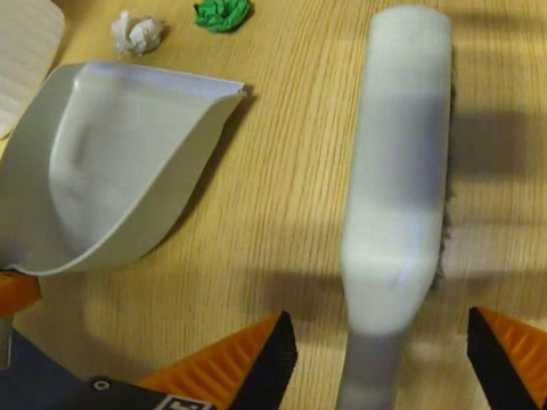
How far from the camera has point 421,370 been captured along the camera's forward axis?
160mm

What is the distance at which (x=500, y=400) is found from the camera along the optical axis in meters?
0.091

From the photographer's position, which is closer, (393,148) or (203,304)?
(393,148)

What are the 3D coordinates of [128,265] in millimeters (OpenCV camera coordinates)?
(-99, 48, 230)

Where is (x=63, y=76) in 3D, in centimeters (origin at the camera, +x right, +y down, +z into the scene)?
(-18.9, -11.1, 25.8)

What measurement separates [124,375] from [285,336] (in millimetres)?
169

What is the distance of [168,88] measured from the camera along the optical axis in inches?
9.00

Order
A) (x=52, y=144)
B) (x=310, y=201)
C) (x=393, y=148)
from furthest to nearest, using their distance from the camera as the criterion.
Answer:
1. (x=52, y=144)
2. (x=310, y=201)
3. (x=393, y=148)

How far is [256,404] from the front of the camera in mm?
107

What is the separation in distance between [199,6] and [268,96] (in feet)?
0.324

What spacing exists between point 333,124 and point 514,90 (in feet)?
0.324

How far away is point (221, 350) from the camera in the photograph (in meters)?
0.129

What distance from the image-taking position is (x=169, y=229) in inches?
8.37

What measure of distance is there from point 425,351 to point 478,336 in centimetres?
3.9

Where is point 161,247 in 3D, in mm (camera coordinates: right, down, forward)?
(-72, 31, 222)

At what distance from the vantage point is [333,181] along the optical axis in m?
0.184

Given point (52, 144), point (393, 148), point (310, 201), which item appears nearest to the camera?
point (393, 148)

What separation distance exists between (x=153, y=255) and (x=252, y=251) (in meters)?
0.072

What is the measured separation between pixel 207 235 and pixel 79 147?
15.1cm

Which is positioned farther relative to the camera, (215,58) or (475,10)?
(215,58)

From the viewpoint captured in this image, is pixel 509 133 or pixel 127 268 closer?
pixel 509 133

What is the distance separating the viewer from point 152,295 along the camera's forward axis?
22.2 centimetres

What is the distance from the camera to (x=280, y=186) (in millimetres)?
193
